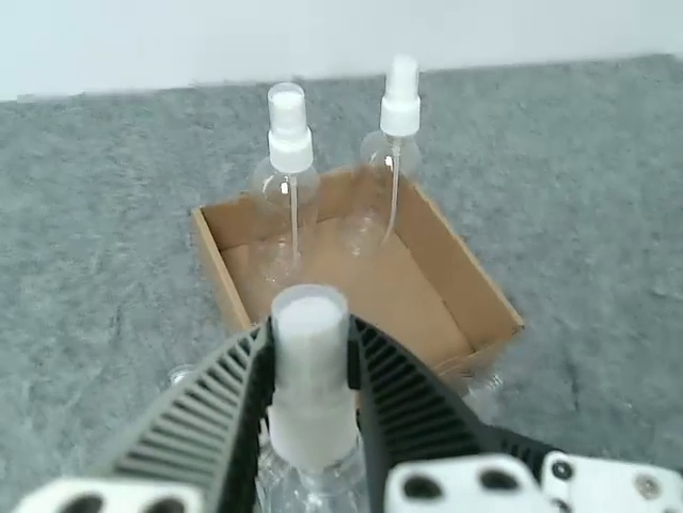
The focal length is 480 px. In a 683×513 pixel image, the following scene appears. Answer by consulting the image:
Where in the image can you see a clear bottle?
(312, 483)

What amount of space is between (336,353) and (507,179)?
40.8cm

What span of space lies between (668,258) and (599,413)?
0.18 m

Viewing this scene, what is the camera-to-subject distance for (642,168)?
0.51 m

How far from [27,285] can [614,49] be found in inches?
29.34

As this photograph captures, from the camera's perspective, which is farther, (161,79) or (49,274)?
(161,79)

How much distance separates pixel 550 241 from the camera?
1.474 feet

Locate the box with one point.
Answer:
(219, 262)

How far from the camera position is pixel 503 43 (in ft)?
2.04

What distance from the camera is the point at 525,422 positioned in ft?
1.17

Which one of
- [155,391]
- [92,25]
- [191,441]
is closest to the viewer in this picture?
[191,441]

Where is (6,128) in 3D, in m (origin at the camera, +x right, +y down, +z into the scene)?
(-0.318, -0.125, 0.459)

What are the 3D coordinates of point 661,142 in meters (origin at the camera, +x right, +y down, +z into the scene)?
(0.356, -0.131, 0.538)

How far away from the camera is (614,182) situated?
49.7 centimetres

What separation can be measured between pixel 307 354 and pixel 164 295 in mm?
296

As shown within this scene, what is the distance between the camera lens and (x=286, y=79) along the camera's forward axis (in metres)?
0.58

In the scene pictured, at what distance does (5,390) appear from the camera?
34.0 cm

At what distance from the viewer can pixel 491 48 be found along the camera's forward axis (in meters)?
0.62
